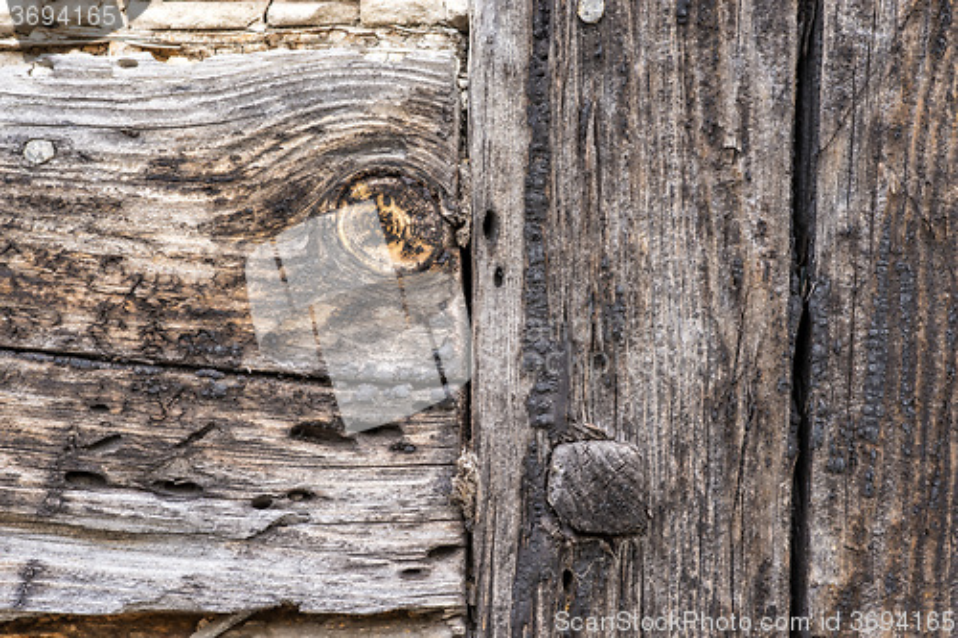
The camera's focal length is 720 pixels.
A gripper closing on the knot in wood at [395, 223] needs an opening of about 4.3 cm.
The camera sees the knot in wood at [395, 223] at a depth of 26.2 cm.
